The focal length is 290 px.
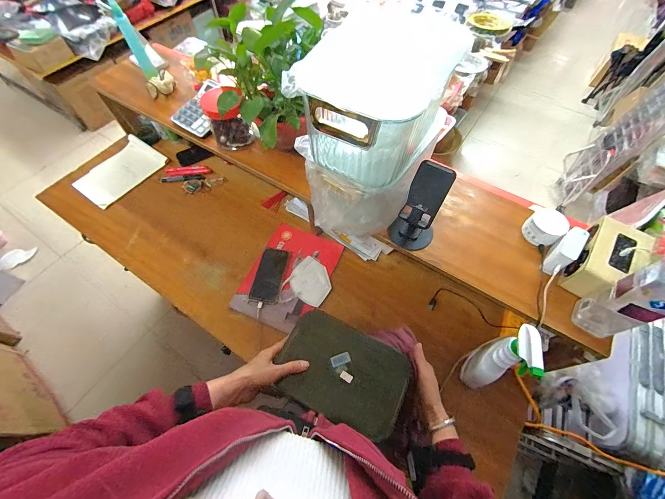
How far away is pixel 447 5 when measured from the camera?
2200mm

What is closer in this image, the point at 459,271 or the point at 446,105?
the point at 459,271

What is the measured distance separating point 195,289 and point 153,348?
102.8 centimetres

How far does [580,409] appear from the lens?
0.819 metres

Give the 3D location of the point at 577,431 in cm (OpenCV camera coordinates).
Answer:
(70.9, 52.6, 84.8)

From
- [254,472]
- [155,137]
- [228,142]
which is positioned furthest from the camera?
[155,137]

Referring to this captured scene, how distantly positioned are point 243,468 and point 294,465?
5.1cm

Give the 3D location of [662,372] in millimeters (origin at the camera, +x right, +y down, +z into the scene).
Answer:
(963, 358, 853)

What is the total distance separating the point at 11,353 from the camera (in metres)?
1.470

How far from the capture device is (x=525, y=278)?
1.889 ft

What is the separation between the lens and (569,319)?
54.2 centimetres

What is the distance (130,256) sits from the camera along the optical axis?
84.1 centimetres

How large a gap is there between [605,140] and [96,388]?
304.6 centimetres

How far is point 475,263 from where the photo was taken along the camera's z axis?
23.93 inches

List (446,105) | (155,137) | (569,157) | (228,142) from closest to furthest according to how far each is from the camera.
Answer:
(228,142), (155,137), (446,105), (569,157)

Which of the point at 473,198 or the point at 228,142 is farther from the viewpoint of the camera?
the point at 228,142

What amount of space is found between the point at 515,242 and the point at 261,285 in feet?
2.001

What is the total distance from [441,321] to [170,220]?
84.3cm

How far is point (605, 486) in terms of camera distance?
94.8cm

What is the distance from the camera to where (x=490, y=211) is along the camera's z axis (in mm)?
658

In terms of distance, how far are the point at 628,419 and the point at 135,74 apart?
5.896 ft

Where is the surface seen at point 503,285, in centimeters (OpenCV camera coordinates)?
(33.7, 7.1, 57.7)

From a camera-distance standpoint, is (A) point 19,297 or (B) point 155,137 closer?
(B) point 155,137
